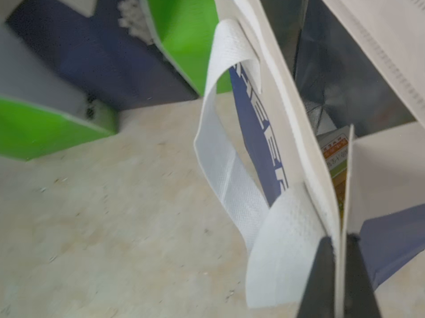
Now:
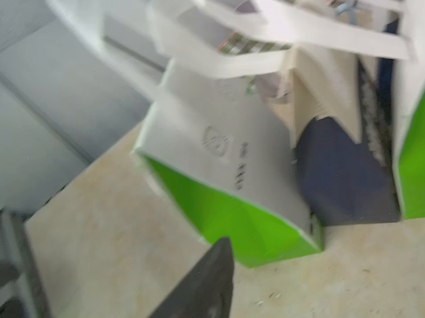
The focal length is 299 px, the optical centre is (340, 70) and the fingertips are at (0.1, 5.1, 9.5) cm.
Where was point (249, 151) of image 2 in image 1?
out of view
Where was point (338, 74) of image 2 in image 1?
out of view
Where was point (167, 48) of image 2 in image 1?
out of view
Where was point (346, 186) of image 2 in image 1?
[119, 67]
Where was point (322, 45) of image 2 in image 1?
out of view
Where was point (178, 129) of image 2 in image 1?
out of view
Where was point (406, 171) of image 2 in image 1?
[174, 48]
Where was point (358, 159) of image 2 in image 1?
[116, 38]
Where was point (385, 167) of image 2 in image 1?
[153, 45]
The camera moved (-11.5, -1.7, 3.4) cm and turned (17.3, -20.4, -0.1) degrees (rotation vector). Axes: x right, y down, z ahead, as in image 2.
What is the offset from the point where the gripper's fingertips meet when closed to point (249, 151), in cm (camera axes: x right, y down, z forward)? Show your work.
Match in image 1: out of view, so can't triangulate
Depth ≈ 27.8 cm
Right of the camera ≈ -8.5 cm
Down from the camera ≈ 7.0 cm
From the fingertips = (right, down, depth) − fingertips = (-8.5, 7.0, 27.8) − (0.1, 5.1, 9.5) = (-8.6, 1.9, 18.3) cm
Would the fingertips close on that exact spot? no
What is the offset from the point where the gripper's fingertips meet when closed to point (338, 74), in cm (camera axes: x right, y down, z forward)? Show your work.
Match in image 1: out of view, so can't triangulate
Depth ≈ 24.8 cm
Right of the camera = (x − centre x) × depth ÷ focal length = (338 − 340) × 24.8 ÷ 299 = -0.2 cm
Down from the camera = (y − centre y) × depth ÷ focal length = (74 − 70) × 24.8 ÷ 299 = 0.3 cm
From the fingertips = (right, down, depth) − fingertips = (-0.2, 0.3, 24.8) − (0.1, 5.1, 9.5) = (-0.3, -4.8, 15.3) cm
Would the fingertips close on that exact spot? no
